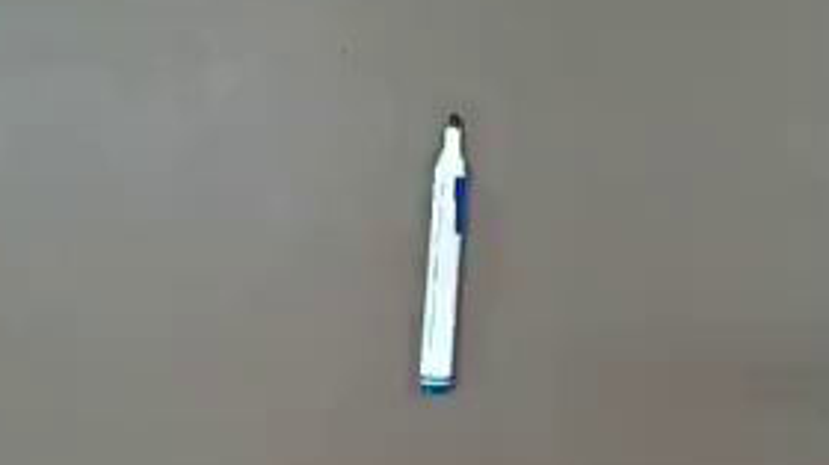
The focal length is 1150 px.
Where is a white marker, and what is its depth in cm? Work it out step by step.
Location: (451, 170)
Edges: (434, 395), (456, 118)
Size in pixels = sqrt((456 - 434)^2 + (395 - 118)^2) = 278 px
Real size: about 13.7 cm
Distance = focal length * real size / size in pixels = 1150 * 13.7 / 278 = 56.7 cm
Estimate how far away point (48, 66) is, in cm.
56.9
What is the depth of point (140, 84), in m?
0.569
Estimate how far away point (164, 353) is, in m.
0.586
